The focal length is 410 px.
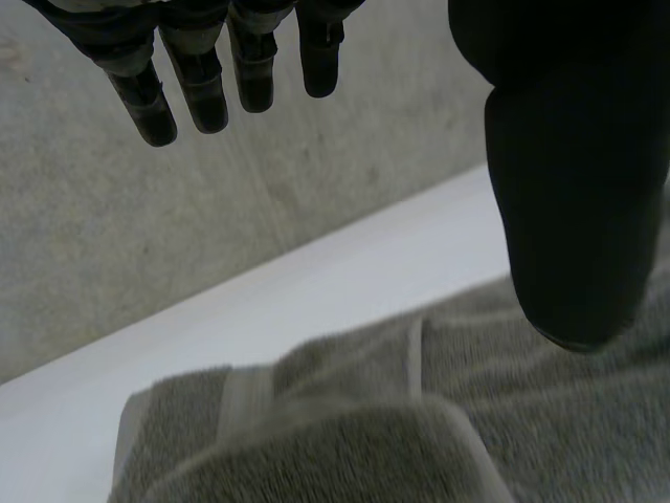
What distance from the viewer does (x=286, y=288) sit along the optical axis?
0.611m

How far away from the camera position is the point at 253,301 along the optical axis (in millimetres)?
604

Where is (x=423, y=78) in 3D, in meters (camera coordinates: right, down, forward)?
(0.169, -0.342, 0.791)

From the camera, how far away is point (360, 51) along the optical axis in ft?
2.404

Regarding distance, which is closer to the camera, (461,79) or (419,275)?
(419,275)

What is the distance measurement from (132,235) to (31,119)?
20.1 centimetres

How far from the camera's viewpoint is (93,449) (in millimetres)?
418

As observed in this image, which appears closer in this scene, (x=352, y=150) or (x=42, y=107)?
(x=42, y=107)

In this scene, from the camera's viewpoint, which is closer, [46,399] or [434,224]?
[46,399]

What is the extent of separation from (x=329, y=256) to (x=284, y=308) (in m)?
0.147

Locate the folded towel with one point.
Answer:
[345, 430]

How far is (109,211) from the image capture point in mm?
618

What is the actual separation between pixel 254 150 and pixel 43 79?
30.3 cm

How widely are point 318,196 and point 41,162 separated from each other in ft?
1.384

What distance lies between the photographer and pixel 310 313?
0.528 metres

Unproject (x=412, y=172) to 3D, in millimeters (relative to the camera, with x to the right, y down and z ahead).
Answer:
(153, -164, 816)

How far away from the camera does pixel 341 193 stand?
0.763 meters

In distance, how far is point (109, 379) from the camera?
525mm
